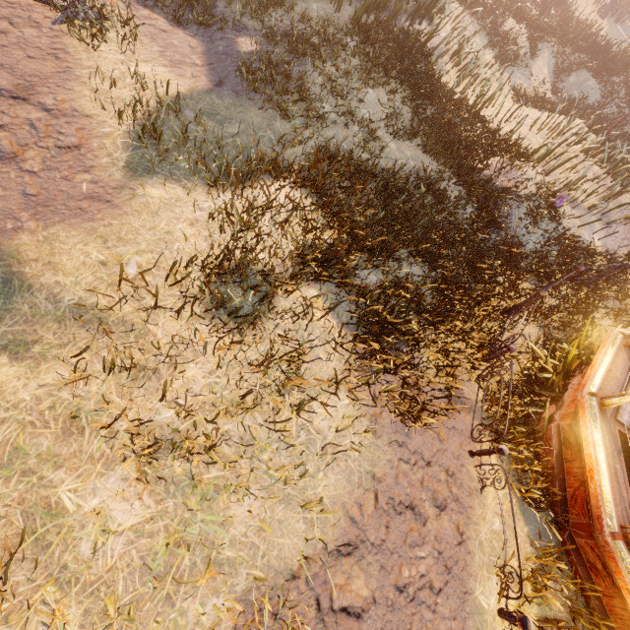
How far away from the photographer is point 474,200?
866 centimetres

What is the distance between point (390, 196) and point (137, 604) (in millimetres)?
7809

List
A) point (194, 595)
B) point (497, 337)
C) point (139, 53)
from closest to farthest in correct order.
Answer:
point (194, 595), point (139, 53), point (497, 337)

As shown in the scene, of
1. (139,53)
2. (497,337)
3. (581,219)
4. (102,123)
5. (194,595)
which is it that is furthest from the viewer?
(581,219)

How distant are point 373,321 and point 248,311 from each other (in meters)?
1.99

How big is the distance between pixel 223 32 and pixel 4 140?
546 cm

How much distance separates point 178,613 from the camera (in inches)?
111

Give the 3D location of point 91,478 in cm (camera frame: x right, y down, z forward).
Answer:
(-215, 158, 303)

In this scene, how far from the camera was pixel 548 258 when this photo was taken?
9305 mm

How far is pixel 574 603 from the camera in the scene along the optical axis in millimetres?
4688

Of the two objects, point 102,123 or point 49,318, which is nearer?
point 49,318

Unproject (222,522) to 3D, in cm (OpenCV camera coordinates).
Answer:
(-94, 212, 323)

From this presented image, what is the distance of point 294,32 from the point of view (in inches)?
311

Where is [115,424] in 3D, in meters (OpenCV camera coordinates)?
(-2.08, 1.14, 3.29)

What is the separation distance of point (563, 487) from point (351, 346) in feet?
14.9

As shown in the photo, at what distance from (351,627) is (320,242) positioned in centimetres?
507

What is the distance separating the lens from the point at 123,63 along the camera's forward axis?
19.3 ft

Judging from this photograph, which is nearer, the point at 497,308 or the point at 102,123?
the point at 102,123

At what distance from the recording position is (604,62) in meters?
19.0

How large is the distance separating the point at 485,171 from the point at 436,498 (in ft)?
29.8

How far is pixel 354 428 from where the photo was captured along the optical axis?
4344 mm

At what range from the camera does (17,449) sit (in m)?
2.96

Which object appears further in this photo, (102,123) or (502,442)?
(502,442)
